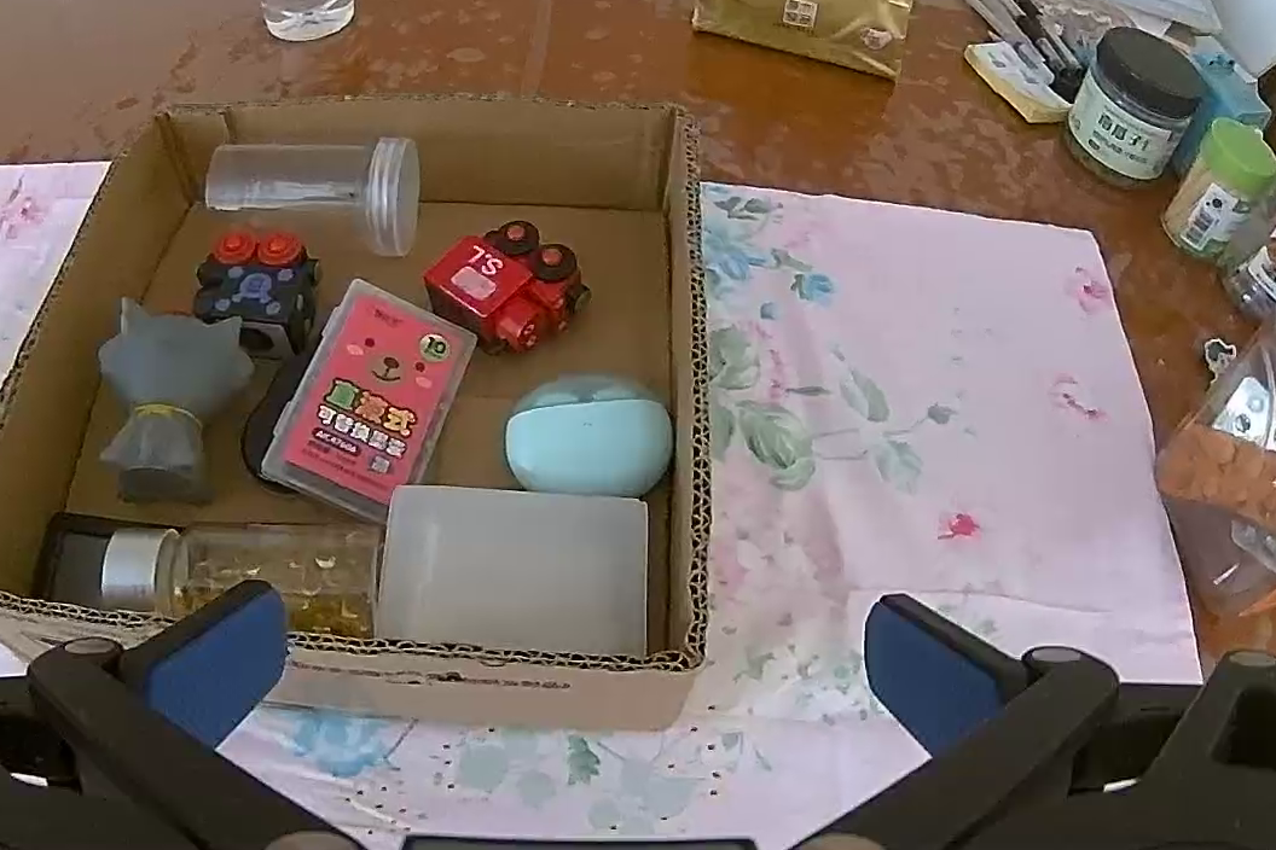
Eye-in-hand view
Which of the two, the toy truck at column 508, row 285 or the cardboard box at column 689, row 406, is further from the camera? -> the toy truck
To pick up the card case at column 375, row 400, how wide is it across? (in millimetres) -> around 55 millimetres
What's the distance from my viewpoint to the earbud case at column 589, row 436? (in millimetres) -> around 309 millimetres
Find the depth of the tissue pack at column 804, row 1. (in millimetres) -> around 482 millimetres
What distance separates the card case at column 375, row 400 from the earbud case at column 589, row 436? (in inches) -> around 3.1 inches
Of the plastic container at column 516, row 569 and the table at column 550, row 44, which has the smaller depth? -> the plastic container
